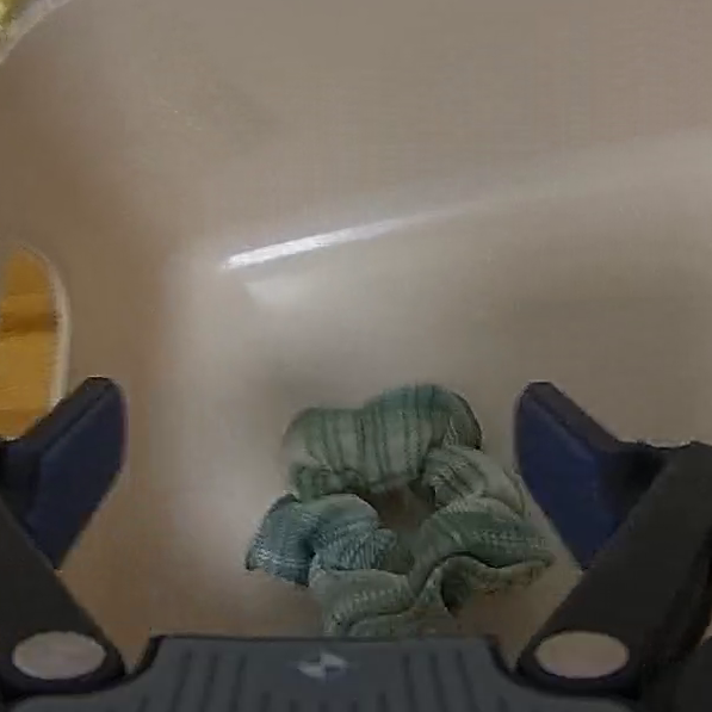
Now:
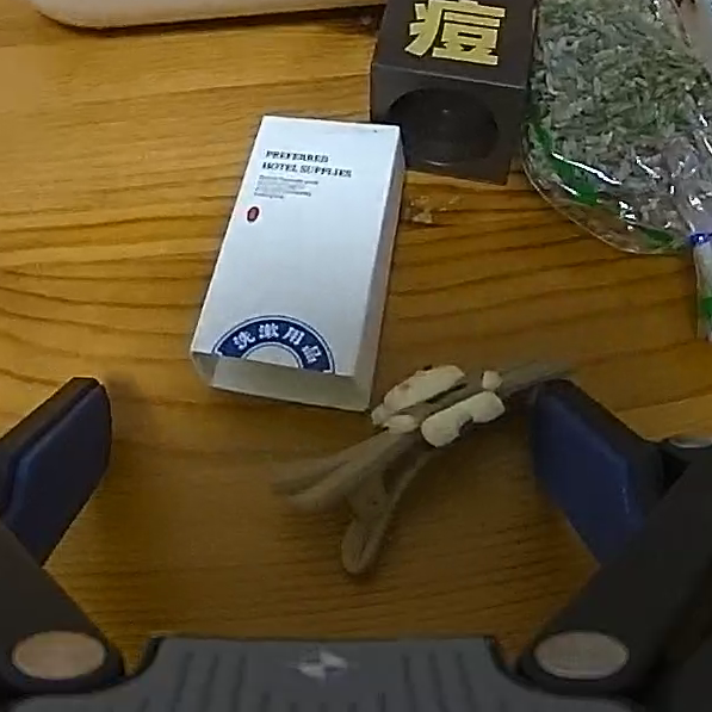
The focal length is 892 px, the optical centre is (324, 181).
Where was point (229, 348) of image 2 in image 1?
out of view
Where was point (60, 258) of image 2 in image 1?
out of view
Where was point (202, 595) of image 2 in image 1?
out of view
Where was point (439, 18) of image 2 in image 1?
out of view
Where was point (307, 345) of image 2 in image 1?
out of view
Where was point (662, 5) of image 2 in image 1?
out of view
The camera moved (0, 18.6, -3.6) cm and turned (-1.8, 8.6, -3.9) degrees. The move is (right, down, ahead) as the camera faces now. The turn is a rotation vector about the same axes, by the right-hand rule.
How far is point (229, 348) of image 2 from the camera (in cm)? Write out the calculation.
Match in image 1: out of view, so can't triangulate
Estimated depth ≈ 15.9 cm
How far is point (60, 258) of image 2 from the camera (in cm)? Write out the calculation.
Match in image 1: out of view, so can't triangulate
Estimated depth ≈ 19.1 cm
